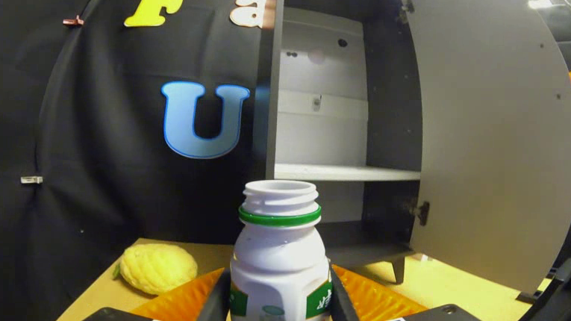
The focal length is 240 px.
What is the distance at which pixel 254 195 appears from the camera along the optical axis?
104 millimetres

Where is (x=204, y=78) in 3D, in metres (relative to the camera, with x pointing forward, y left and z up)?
(0.808, 0.300, 0.347)

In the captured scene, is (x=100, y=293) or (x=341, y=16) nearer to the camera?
(x=100, y=293)

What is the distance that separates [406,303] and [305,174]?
0.334 metres

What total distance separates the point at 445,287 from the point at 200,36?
1290 mm

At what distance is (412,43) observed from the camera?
50.7 cm

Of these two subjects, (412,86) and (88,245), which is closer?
(412,86)

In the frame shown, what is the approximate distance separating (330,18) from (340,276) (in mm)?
930

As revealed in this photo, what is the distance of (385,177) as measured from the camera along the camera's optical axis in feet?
1.490

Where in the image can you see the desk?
(457, 288)

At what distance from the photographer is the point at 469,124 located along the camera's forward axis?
14.26 inches

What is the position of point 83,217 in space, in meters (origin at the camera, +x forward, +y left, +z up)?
(0.644, 0.770, -0.256)

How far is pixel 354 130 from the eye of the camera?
77.0 cm

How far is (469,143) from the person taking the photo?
0.363 metres

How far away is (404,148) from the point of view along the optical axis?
1.896 feet

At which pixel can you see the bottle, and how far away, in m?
[278,288], 0.093 m

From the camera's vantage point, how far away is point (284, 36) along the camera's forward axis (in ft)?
2.318

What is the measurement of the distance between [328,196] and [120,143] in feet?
2.465

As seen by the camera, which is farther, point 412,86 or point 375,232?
point 375,232
